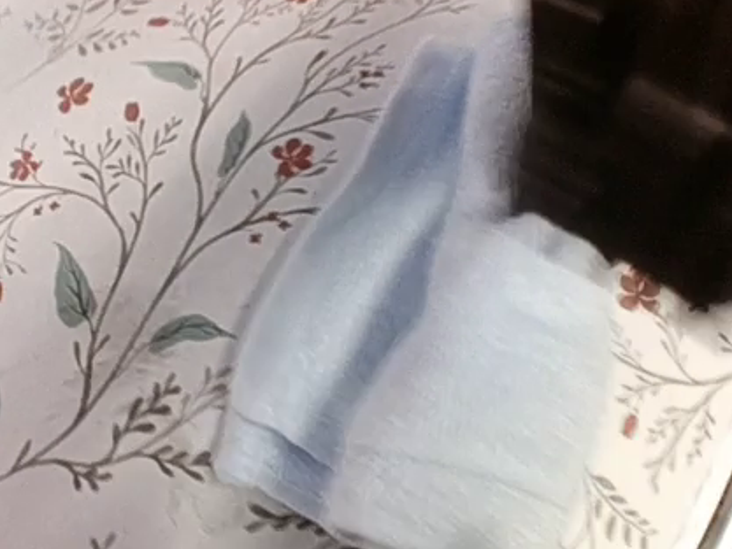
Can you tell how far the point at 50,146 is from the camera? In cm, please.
20.3cm
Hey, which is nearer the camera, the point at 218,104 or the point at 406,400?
the point at 406,400
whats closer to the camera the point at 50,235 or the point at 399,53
the point at 50,235
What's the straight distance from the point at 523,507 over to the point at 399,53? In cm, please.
18.2cm
